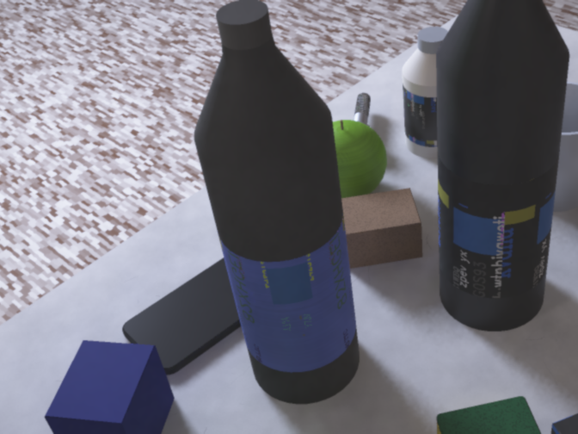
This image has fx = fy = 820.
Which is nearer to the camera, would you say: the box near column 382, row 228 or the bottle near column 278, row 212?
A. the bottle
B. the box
A
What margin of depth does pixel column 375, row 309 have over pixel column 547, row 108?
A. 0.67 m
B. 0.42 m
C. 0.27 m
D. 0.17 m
D
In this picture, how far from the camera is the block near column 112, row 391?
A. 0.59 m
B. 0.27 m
A
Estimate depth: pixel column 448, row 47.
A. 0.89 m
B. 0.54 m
B
